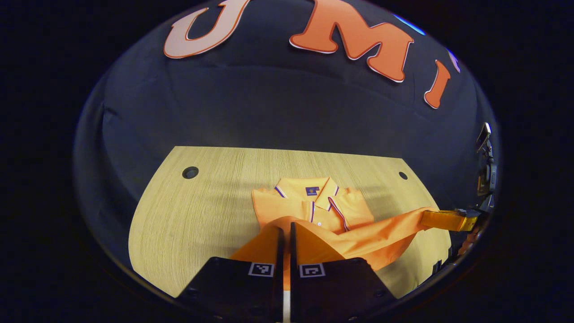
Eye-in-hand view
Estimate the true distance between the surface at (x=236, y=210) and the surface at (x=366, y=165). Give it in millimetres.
Roughly 495 millimetres in a straight line.
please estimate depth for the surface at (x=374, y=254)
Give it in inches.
I'd estimate 8.5 inches.
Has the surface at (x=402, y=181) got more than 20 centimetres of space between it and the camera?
Yes.
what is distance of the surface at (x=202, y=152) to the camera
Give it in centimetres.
Approximately 45.6 centimetres.
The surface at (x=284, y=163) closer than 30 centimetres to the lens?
No.
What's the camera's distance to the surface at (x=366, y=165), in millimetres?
I'd say 510 millimetres.
